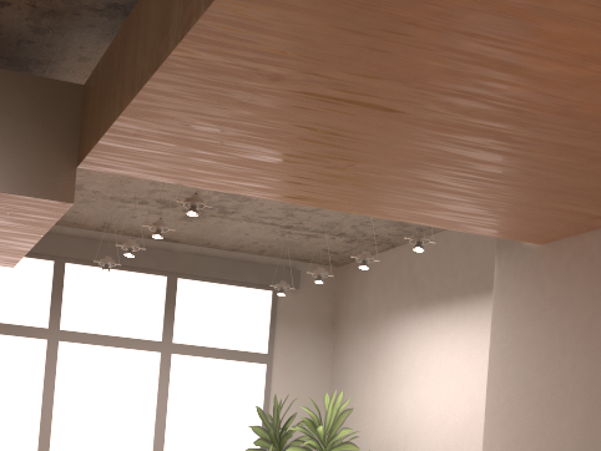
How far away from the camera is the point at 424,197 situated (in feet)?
17.7

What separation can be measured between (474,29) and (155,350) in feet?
22.4

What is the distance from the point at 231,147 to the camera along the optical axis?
15.8ft

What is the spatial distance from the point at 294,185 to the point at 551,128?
1445 millimetres

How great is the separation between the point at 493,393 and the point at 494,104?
2758mm

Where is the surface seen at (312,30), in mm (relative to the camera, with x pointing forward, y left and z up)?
(3524, -34, 584)

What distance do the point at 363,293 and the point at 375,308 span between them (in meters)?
0.33

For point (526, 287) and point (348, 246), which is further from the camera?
point (348, 246)

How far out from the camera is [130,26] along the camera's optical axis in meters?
4.50

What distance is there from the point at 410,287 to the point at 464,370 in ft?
3.97

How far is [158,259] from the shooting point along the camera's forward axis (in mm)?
9915

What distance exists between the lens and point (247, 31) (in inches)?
141

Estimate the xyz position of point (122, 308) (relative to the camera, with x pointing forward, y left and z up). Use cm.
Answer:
(975, 158, -73)

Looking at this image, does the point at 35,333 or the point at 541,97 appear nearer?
the point at 541,97

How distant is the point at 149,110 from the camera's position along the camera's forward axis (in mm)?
4392

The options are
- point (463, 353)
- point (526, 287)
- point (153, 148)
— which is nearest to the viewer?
point (153, 148)

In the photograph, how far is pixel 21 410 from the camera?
30.4 feet

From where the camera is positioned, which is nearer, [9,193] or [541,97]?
[541,97]

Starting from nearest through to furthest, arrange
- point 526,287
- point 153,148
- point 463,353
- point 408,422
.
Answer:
point 153,148
point 526,287
point 463,353
point 408,422

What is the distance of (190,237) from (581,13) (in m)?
6.75

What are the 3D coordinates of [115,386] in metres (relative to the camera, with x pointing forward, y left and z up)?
(9.60, 1.64, -1.41)

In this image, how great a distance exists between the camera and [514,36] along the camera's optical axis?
3.47m

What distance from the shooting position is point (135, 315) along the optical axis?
32.1 feet
